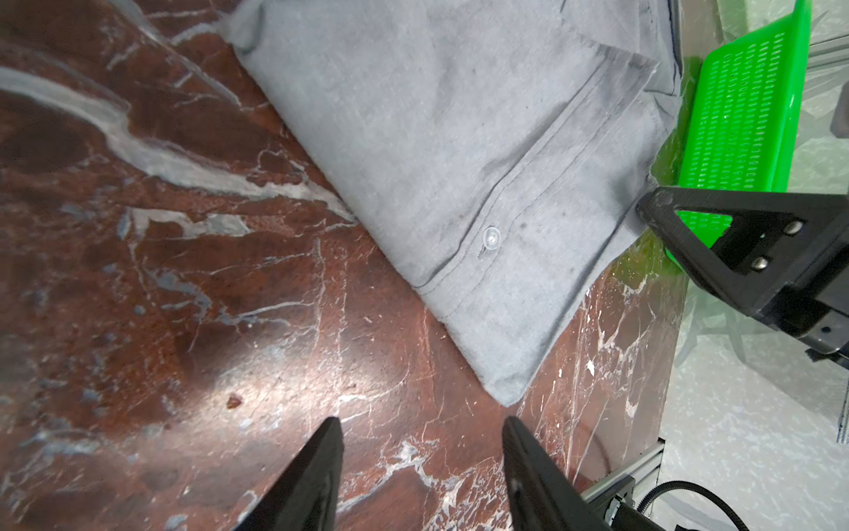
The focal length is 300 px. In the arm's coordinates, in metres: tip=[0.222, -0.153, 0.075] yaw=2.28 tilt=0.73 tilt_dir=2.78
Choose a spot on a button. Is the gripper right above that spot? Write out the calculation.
Button: pixel (491, 235)
Going straight down, the gripper lands at: (333, 359)
Error right in the picture ≈ 0.079 m
Error up in the picture ≈ 0.056 m
Picture right, in the arm's axes = (cos(yaw), sin(yaw)) = (cos(2.28), sin(2.28)) = (-0.651, 0.759)
Picture up, in the arm's axes = (-sin(yaw), cos(yaw)) = (-0.759, -0.651)
Move = error right · picture right + error up · picture up = 0.079 · (-0.651, 0.759) + 0.056 · (-0.759, -0.651) = (-0.094, 0.024) m
Goal = tip + move = (0.222, -0.153) + (-0.094, 0.024) = (0.128, -0.129) m
Length of the move = √((-0.094)² + 0.024²) = 0.097 m
Lined up (within 0.02 m)? 0.097 ≥ 0.02, so no
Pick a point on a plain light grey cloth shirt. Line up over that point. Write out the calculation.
Plain light grey cloth shirt: pixel (482, 120)
Going straight down, the gripper lands at: (333, 359)
Error right in the picture ≈ 0.067 m
Error up in the picture ≈ 0.110 m
Picture right, in the arm's axes = (cos(yaw), sin(yaw)) = (cos(2.28), sin(2.28)) = (-0.651, 0.759)
Picture up, in the arm's axes = (-sin(yaw), cos(yaw)) = (-0.759, -0.651)
Move = error right · picture right + error up · picture up = 0.067 · (-0.651, 0.759) + 0.110 · (-0.759, -0.651) = (-0.127, -0.021) m
Goal = tip + move = (0.222, -0.153) + (-0.127, -0.021) = (0.095, -0.174) m
Length of the move = √((-0.127)² + (-0.021)²) = 0.129 m
Lined up before moving (within 0.02 m)? 0.129 ≥ 0.02, so no
